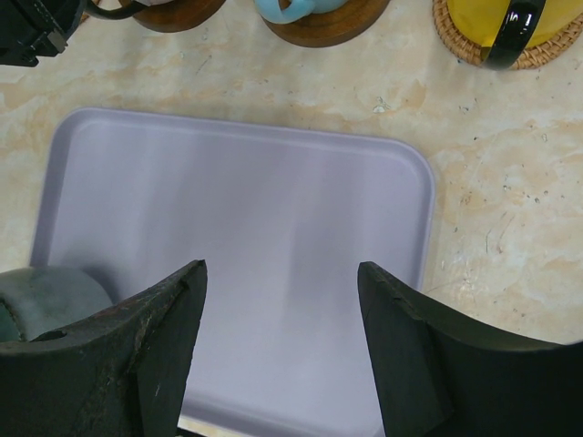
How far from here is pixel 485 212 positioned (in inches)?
9.37

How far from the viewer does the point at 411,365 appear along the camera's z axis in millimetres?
88

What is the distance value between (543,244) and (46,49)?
30.0cm

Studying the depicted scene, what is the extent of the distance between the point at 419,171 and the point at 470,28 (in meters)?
0.09

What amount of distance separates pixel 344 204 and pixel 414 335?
174mm

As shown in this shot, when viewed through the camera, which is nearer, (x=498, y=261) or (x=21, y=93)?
(x=498, y=261)

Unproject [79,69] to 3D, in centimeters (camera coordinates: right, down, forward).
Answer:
(-18.6, -13.4, 31.0)

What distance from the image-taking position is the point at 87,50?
31.0cm

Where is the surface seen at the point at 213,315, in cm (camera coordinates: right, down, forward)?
(-5.9, 7.1, 26.9)

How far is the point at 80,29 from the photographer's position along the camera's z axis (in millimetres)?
313

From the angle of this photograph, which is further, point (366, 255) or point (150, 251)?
point (150, 251)

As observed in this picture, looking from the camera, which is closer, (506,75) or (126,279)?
(506,75)

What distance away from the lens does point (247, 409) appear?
259mm

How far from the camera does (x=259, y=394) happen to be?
10.17 inches

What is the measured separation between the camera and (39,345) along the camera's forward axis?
66 millimetres

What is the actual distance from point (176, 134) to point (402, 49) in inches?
7.21

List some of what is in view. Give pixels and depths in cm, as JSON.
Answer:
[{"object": "lavender tray", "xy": [247, 201], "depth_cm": 27.0}]

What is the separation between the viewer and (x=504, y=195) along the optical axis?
0.24 meters
